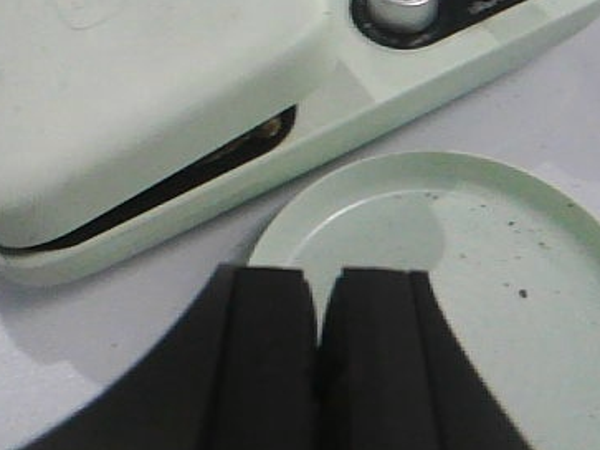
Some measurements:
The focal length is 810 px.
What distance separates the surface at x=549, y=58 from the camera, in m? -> About 0.449 m from the camera.
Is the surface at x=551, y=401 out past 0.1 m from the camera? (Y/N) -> Y
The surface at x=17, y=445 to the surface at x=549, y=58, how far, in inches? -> That's roughly 13.1 in.
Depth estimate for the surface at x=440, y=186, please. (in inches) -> About 15.9 in from the camera.
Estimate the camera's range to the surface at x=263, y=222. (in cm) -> Looks like 40.2 cm.
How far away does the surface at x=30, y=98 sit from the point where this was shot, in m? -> 0.308 m.
